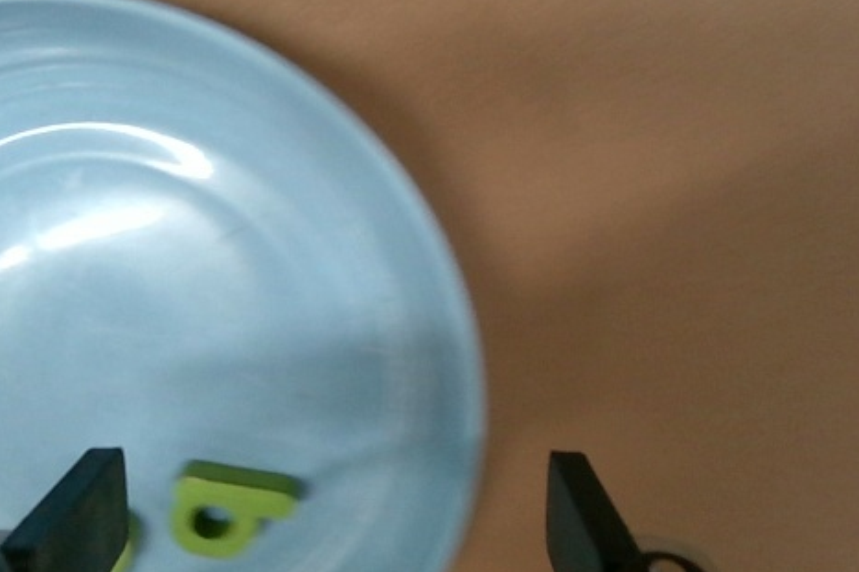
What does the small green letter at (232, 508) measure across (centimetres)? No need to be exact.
3 centimetres.
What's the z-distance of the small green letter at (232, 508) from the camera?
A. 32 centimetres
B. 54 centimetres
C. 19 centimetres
C
